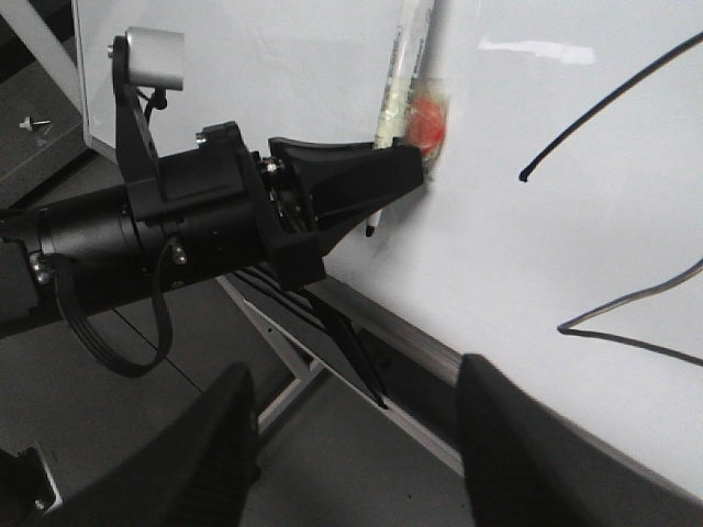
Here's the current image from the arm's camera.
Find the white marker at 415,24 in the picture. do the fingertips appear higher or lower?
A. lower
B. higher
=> A
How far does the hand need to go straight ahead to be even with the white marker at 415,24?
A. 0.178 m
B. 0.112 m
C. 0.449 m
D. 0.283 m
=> A
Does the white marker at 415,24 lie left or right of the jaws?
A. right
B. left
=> A
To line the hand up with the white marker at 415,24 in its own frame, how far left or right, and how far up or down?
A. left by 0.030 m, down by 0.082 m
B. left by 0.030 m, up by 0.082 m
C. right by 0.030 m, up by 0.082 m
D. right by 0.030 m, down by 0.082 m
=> C
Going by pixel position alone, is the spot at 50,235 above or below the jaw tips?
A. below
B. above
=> B
